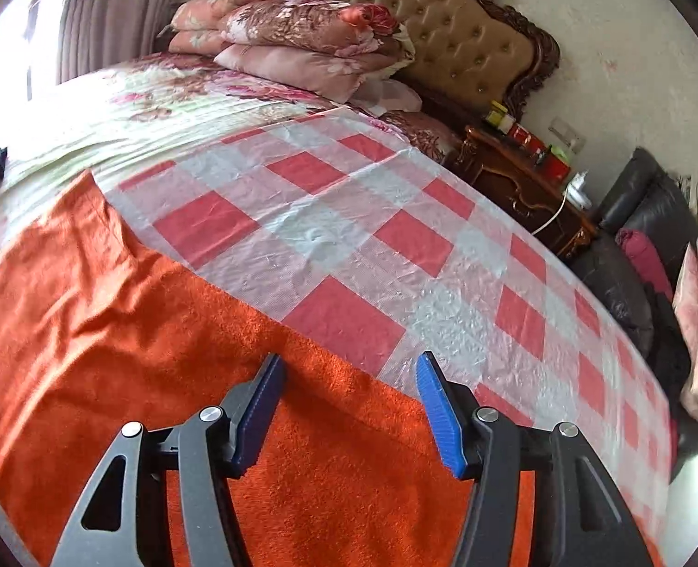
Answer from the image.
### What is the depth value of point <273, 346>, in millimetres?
127

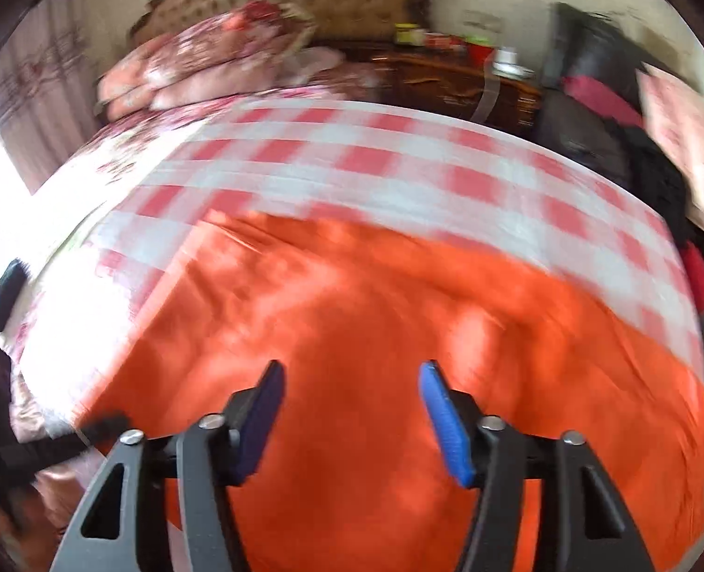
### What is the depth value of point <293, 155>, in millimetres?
305

